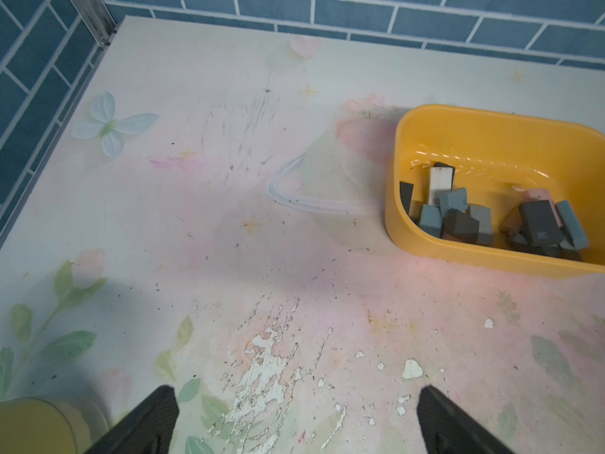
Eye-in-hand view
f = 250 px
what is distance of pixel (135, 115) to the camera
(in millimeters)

371 mm

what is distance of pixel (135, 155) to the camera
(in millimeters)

345 mm

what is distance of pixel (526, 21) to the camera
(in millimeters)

395 mm

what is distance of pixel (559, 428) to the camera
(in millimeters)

240 mm

